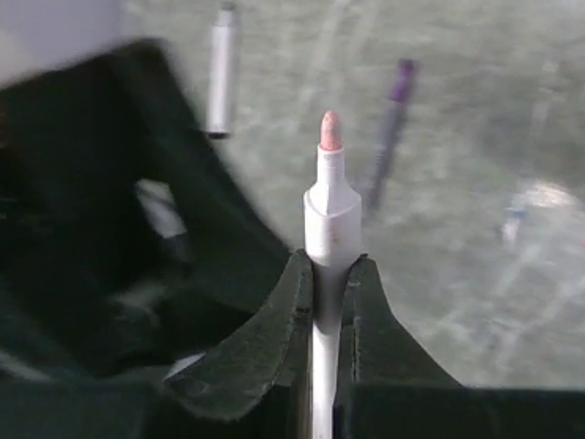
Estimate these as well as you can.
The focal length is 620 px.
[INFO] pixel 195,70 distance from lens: 0.556 metres
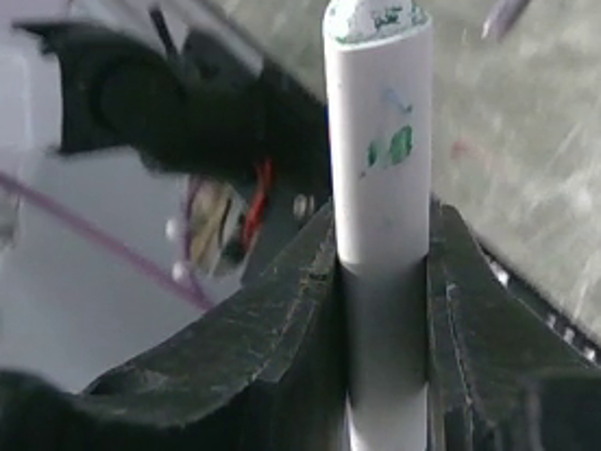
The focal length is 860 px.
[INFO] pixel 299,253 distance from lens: 0.118 metres
